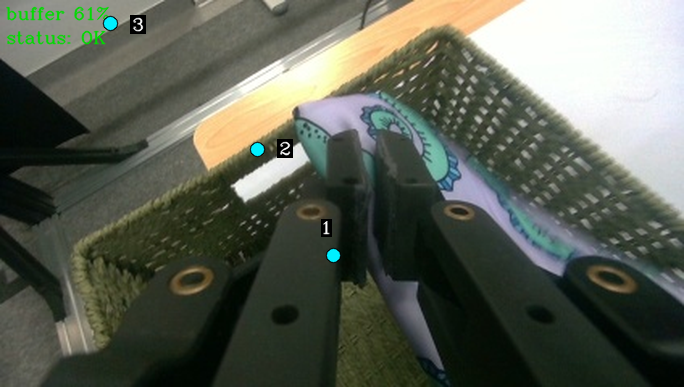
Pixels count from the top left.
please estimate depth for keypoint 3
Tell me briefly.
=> I'd say 140.6 cm.
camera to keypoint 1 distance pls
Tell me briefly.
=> Roughly 6.6 cm from the viewpoint.
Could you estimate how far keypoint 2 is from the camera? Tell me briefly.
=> Somewhere near 20.9 cm.
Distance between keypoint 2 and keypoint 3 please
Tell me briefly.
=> Around 163.1 cm, point to point.
